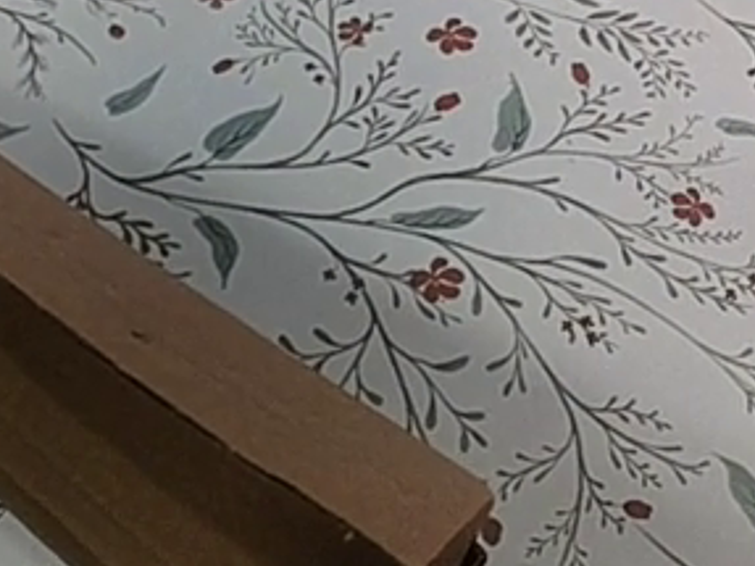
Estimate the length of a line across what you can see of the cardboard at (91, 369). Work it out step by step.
Physical span ≈ 5.8 cm
Edges: (3, 498), (159, 270)
Span in the image = √((159 − 3)² + (498 − 270)²) = 276 px
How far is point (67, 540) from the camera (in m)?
0.17
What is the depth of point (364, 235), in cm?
28.6
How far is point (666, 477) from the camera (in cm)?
23.6
